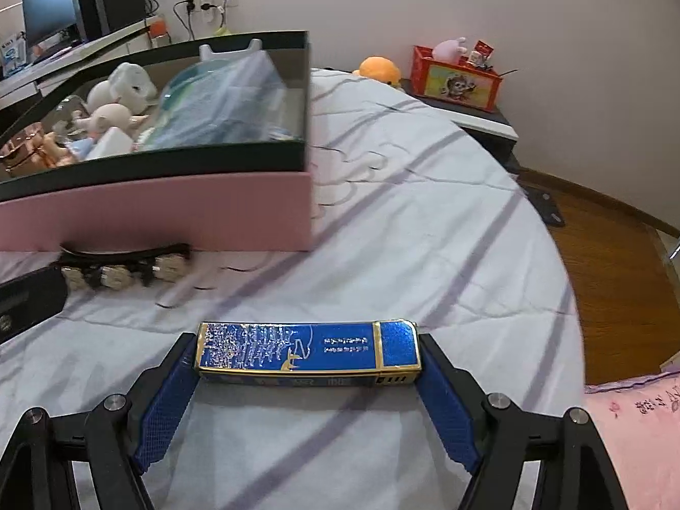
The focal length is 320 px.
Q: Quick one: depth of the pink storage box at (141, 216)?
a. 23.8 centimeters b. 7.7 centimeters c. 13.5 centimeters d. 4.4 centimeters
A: c
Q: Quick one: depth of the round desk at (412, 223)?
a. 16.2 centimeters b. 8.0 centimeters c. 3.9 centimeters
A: a
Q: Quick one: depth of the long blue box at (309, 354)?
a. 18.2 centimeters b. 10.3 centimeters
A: b
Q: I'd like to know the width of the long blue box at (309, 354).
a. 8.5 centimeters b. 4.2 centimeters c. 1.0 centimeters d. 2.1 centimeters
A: d
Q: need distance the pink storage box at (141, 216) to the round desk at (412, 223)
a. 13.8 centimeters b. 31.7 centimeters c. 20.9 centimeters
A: a
